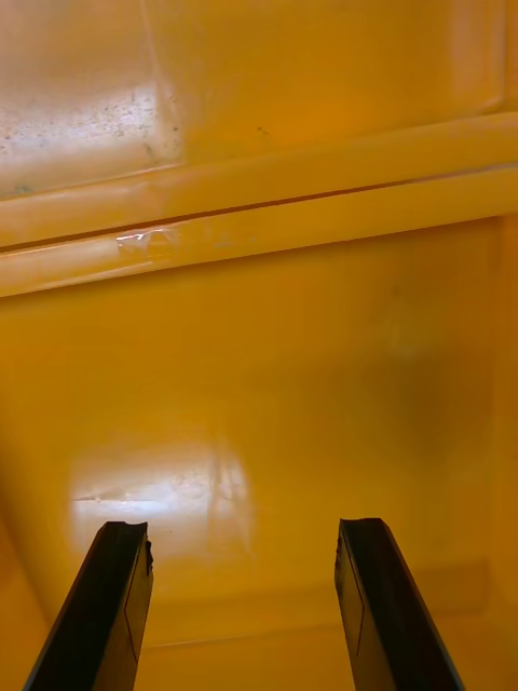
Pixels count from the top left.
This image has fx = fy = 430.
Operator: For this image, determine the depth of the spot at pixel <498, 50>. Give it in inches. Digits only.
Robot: 7.1
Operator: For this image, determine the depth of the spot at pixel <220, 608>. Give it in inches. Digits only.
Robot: 11.2
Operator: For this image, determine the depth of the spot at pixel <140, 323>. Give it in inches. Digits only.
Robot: 8.6
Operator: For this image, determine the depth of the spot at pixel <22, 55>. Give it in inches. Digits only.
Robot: 7.1
